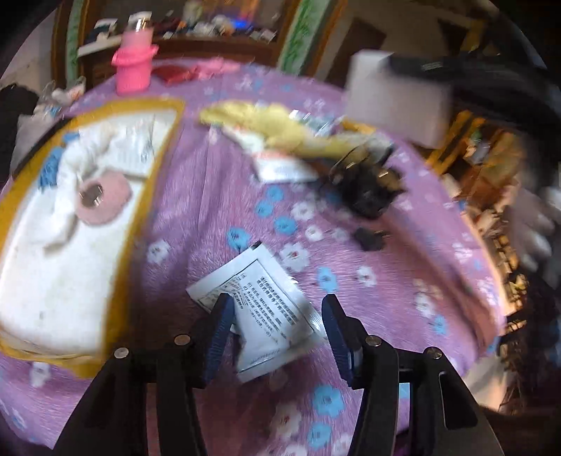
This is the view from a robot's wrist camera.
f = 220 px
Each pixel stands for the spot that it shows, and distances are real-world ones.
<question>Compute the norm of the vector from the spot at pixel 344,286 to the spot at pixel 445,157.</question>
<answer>approximately 241.8 centimeters</answer>
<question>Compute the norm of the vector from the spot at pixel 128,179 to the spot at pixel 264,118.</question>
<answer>approximately 17.2 centimeters</answer>
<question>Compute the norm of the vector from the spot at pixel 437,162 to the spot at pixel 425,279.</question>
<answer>approximately 230.0 centimeters</answer>
